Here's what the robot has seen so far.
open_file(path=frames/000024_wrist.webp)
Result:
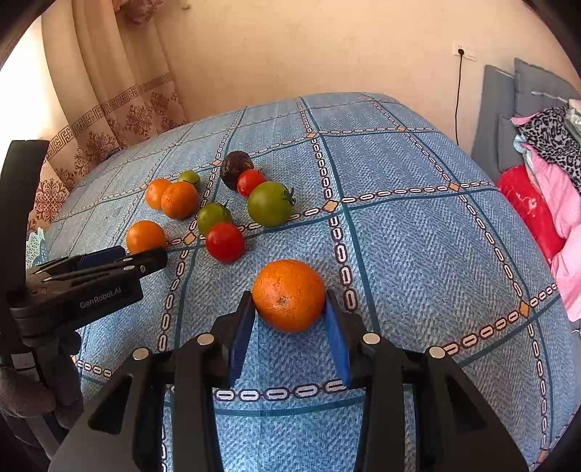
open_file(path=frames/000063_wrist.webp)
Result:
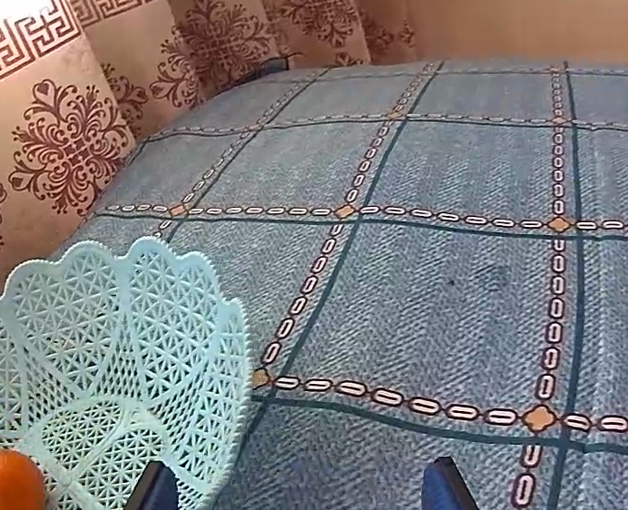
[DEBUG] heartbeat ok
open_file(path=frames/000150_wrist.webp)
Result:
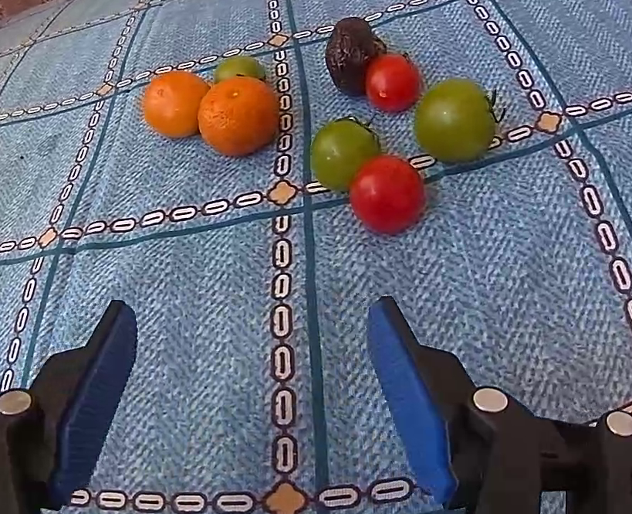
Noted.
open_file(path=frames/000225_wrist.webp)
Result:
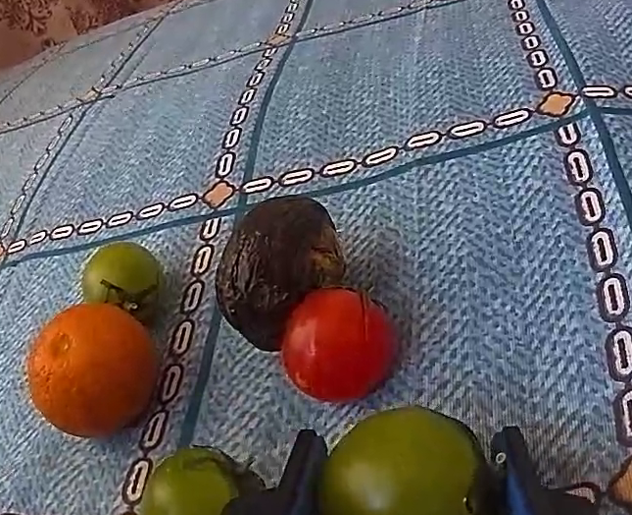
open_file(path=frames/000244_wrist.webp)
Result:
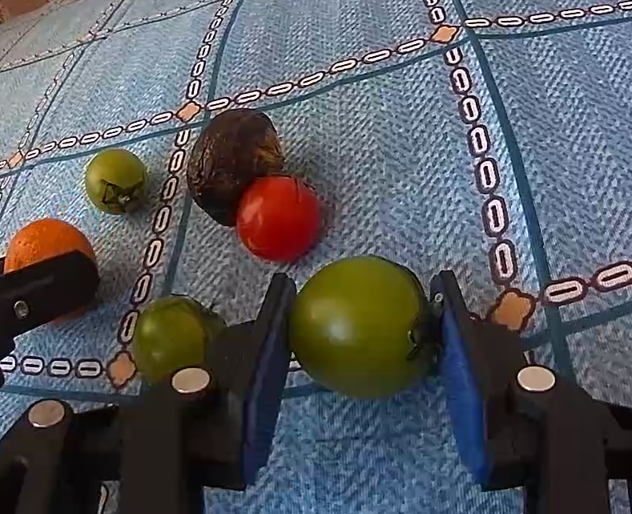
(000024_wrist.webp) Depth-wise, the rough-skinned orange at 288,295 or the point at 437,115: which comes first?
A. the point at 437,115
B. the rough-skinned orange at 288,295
B
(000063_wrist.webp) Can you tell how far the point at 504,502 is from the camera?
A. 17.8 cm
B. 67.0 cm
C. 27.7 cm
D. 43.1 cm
A
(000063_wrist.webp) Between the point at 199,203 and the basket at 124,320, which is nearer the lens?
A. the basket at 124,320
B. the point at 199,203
A
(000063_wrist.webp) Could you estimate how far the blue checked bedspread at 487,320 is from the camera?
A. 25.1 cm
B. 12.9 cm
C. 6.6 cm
A
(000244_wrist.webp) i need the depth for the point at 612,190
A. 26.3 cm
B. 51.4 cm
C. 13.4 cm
C
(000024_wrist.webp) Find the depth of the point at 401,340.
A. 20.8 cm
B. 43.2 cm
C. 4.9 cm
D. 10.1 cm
D
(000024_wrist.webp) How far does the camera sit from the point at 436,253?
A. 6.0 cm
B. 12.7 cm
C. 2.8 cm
B
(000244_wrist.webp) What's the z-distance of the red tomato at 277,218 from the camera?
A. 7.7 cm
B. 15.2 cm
B
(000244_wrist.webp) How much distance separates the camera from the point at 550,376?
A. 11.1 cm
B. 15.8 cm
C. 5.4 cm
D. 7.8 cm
D
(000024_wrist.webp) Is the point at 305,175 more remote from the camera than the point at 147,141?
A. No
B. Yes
A
